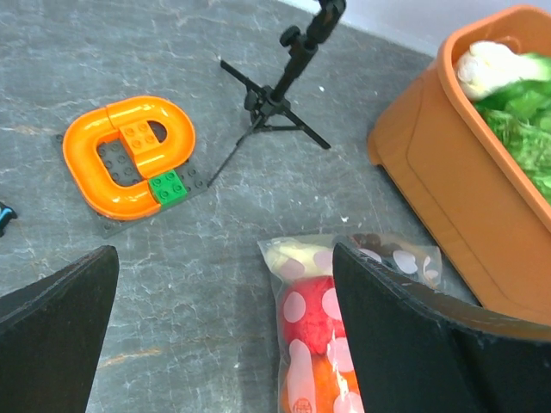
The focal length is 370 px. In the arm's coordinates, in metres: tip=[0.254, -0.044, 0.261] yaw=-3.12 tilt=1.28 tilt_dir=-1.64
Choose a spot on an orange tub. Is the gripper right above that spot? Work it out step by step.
Orange tub: at (516, 253)
Going straight down, the gripper lands at: (154, 317)
Error right in the picture ≈ 0.365 m
Error up in the picture ≈ 0.061 m
Picture right, in the arm's axes = (cos(yaw), sin(yaw)) = (cos(-3.12), sin(-3.12)) = (-1.000, -0.022)
Picture up, in the arm's axes = (-sin(yaw), cos(yaw)) = (0.022, -1.000)
Move = error right × picture right + error up × picture up = 0.365 × (-1.000, -0.022) + 0.061 × (0.022, -1.000) = (-0.364, -0.069) m
Goal = tip + move = (0.254, -0.044) + (-0.364, -0.069) = (-0.110, -0.113) m
Distance to move = √((-0.364)² + (-0.069)²) = 0.370 m
Lined up (within 0.02 m)? 0.370 ≥ 0.02, so no
